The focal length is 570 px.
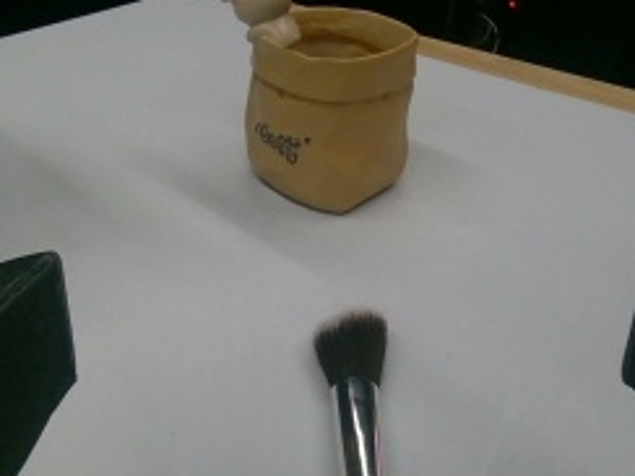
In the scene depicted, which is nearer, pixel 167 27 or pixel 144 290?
pixel 144 290

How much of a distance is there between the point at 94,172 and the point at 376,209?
0.16m

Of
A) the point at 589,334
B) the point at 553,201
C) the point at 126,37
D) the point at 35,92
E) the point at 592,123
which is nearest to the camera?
the point at 589,334

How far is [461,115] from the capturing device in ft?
1.22

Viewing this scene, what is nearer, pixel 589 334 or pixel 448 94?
pixel 589 334

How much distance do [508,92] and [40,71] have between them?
347 mm

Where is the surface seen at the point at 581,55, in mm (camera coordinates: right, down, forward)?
(715, -493, 1569)

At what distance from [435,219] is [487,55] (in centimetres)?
30.1

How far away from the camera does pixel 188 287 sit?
0.775 feet

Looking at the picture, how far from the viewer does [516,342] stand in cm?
21.4

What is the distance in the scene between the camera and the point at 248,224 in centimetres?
27.4

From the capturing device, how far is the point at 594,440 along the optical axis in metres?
0.18

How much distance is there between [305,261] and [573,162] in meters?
0.18

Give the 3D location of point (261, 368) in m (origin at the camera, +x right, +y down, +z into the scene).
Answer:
(-0.020, 0.047, 0.203)

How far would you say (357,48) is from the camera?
0.29 meters

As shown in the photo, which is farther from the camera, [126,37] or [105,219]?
[126,37]

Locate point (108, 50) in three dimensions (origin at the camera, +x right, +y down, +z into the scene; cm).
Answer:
(-17.3, -15.4, 46.4)

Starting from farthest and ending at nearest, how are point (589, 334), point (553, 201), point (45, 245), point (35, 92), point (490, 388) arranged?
point (35, 92) → point (553, 201) → point (45, 245) → point (589, 334) → point (490, 388)

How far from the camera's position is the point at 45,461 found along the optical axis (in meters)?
0.17

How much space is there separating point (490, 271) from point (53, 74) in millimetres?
353

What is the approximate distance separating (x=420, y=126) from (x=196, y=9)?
313 millimetres

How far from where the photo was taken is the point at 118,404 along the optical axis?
18.8 cm

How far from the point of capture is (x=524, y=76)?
18.63 inches
